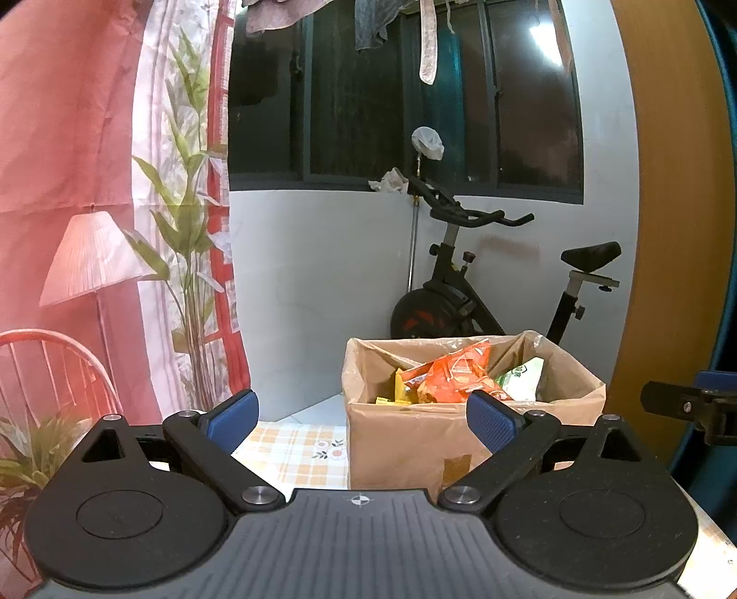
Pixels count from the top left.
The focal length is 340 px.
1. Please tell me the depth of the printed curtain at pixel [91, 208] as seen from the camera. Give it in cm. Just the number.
38.1
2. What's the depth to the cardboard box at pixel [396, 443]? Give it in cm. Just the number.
31.1
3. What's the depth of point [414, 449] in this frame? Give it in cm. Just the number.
31.4
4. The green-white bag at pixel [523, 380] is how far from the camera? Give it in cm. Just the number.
41.3
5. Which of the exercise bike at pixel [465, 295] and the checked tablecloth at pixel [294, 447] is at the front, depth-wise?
checked tablecloth
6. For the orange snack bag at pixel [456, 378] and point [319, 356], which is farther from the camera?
point [319, 356]
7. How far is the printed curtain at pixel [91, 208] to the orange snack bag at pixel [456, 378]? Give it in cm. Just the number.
56.6
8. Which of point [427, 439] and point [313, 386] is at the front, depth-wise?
point [427, 439]
